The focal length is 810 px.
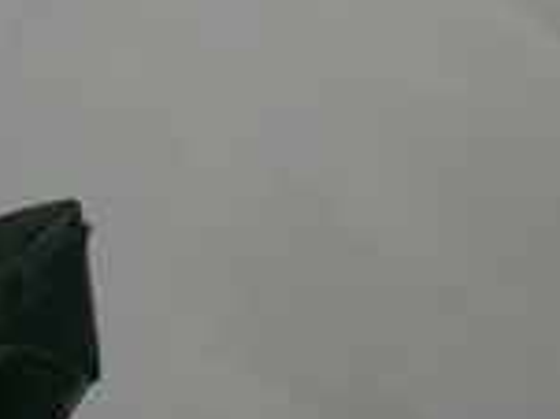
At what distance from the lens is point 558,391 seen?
17.7 cm

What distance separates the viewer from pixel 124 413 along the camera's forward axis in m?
0.191

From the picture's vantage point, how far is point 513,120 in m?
0.216

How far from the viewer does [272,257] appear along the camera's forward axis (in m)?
0.206

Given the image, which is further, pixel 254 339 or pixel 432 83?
pixel 432 83

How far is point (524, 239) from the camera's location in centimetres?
19.7

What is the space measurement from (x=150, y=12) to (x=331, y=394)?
5.37 inches

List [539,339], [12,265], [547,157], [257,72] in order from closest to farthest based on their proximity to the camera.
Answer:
[12,265] < [539,339] < [547,157] < [257,72]

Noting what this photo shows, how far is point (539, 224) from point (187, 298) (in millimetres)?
90

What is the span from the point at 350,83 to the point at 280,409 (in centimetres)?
9.6

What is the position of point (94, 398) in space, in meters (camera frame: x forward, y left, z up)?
(0.194, 0.042, -0.044)

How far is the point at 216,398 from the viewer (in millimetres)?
190

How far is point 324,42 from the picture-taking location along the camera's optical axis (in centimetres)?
24.1

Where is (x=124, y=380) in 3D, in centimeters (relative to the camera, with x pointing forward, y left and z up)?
(19.5, 3.6, -4.0)

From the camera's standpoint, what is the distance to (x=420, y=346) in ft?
0.615

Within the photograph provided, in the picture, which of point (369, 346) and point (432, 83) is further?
point (432, 83)

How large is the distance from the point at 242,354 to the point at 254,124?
68 mm

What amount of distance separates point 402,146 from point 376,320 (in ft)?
0.169

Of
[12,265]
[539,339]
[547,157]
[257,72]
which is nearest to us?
[12,265]

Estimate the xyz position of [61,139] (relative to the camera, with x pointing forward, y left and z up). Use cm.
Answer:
(23.6, 6.0, 2.0)

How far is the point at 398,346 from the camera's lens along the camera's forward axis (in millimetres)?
188

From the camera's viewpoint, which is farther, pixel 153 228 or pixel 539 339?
pixel 153 228

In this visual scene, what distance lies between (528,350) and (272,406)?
0.061 meters
